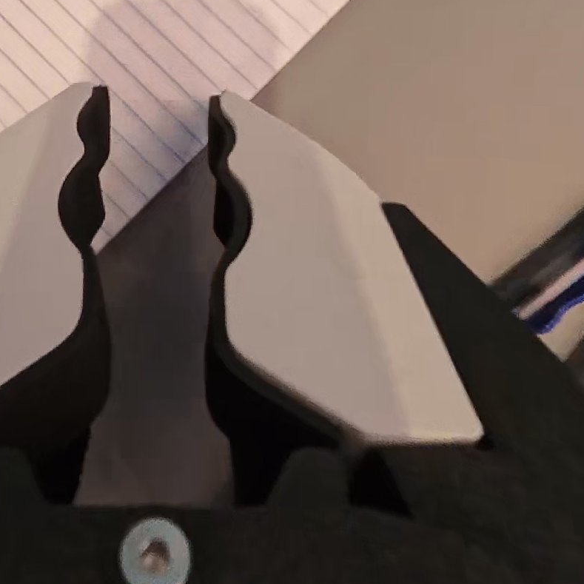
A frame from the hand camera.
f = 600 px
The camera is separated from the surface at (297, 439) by 2.9 inches.
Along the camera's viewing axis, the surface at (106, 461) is 6.1 inches out.
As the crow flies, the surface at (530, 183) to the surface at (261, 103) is 2.7 inches.
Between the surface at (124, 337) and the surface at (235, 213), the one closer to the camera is the surface at (235, 213).
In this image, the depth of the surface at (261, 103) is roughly 5.8 inches.
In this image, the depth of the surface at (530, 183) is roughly 6.4 inches.
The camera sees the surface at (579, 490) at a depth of 2.8 inches.
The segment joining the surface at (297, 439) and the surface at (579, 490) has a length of 1.1 inches.
